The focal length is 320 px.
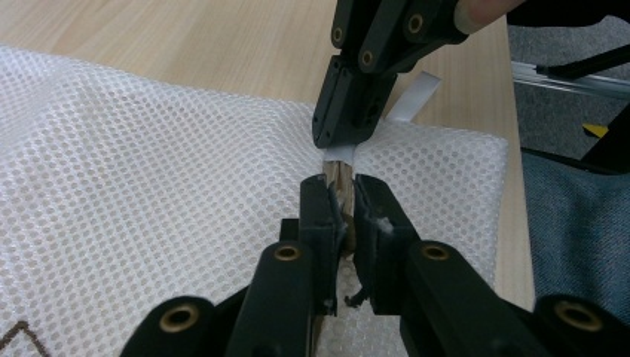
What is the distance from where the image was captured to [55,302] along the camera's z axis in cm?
11.7

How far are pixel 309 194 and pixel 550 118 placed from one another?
1.285m

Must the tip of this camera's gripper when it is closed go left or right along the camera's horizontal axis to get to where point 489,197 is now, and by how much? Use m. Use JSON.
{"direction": "right", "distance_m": 0.061}

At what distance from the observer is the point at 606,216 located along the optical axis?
0.605 feet

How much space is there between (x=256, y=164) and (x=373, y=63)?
2.62 inches

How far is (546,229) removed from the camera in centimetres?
19.7

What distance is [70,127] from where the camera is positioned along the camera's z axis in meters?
0.150

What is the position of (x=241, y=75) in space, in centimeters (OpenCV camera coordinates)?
(-4.1, -5.7, 17.8)

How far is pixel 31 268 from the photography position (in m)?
0.122

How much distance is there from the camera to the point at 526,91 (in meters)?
1.133

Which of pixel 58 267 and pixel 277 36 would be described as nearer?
pixel 58 267

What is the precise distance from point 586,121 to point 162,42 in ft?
4.385

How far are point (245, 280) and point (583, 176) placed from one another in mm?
226

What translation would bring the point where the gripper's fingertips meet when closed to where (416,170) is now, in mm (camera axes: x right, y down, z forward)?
(33, -11, 23)

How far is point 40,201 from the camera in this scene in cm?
13.4

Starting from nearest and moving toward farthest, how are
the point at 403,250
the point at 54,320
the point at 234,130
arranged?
the point at 403,250 → the point at 54,320 → the point at 234,130

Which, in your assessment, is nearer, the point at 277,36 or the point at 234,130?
the point at 234,130

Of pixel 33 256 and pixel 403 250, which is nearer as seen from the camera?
pixel 403 250

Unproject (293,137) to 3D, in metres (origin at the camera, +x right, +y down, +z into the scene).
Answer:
(-0.010, -0.019, 0.150)

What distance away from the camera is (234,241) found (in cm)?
12.8

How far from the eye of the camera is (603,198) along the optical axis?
7.56 inches

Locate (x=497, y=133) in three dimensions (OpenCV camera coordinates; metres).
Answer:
(0.095, -0.024, 0.167)

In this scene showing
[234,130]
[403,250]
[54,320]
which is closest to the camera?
[403,250]

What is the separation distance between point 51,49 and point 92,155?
8.7cm

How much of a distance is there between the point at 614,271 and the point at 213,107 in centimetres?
23.2

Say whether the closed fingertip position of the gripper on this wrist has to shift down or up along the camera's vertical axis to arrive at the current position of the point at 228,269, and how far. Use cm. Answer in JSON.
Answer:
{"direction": "down", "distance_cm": 2.8}

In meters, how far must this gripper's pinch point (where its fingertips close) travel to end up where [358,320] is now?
0.044
